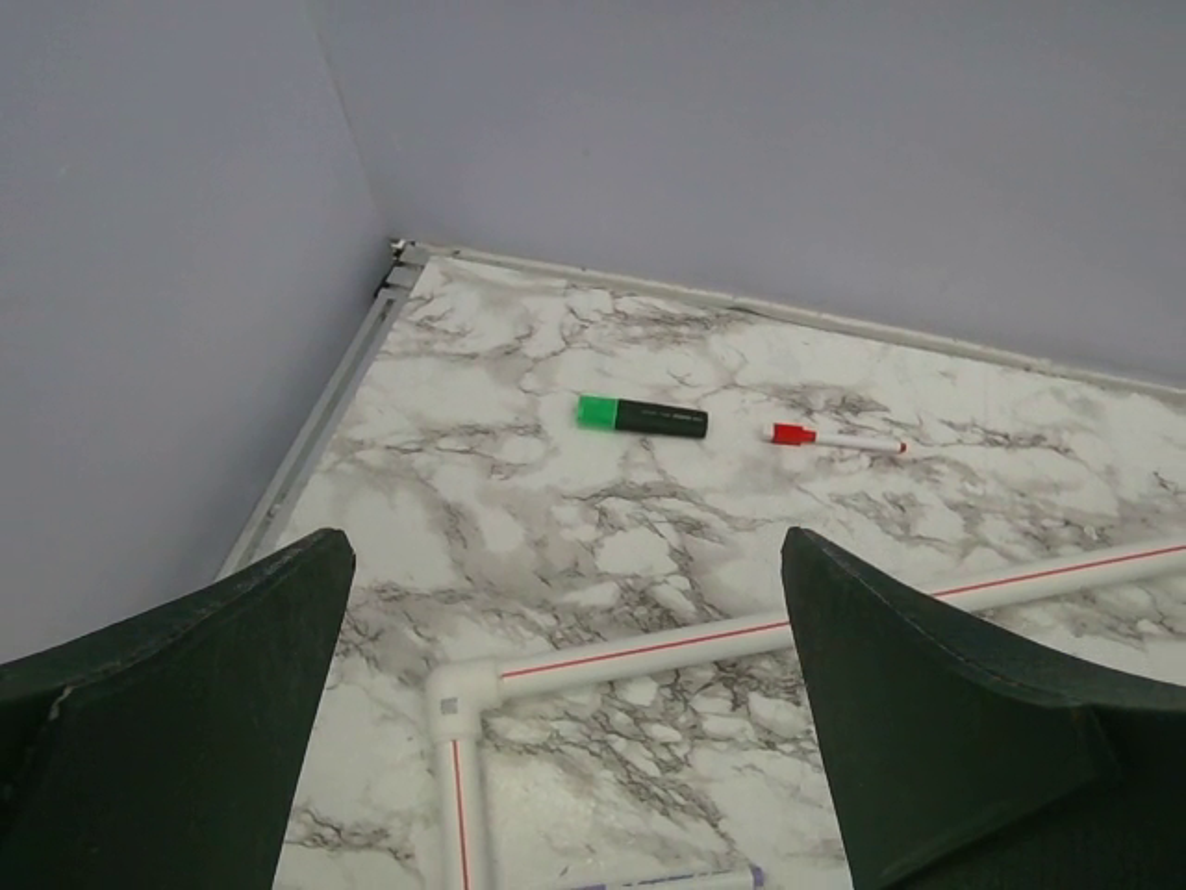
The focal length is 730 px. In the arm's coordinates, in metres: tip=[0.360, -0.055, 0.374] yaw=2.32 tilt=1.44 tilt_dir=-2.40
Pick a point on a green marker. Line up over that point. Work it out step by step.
Green marker: pixel (599, 412)
Spot straight below the gripper: (592, 790)
Gap right in the picture: about 0.006 m
Gap up in the picture: about 0.276 m
Picture right, in the arm's axes = (cos(yaw), sin(yaw)) = (cos(2.32), sin(2.32)) = (-0.681, 0.732)
Picture up, in the arm's axes = (-sin(yaw), cos(yaw)) = (-0.732, -0.681)
Move = gap right * picture right + gap up * picture up = 0.006 * (-0.681, 0.732) + 0.276 * (-0.732, -0.681) = (-0.206, -0.184) m
New position = tip + move = (0.360, -0.055) + (-0.206, -0.184) = (0.154, -0.239) m
Length of the move = sqrt((-0.206)^2 + (-0.184)^2) = 0.276 m
Lined up to begin with (within 0.02 m)? 0.276 >= 0.02, so no
